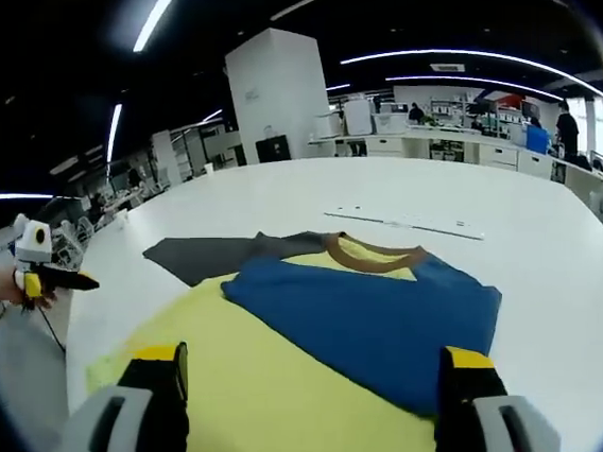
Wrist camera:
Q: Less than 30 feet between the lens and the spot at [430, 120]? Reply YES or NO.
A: YES
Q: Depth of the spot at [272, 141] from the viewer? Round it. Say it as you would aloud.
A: eight feet
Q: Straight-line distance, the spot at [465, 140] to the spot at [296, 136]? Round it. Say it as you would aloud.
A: six feet
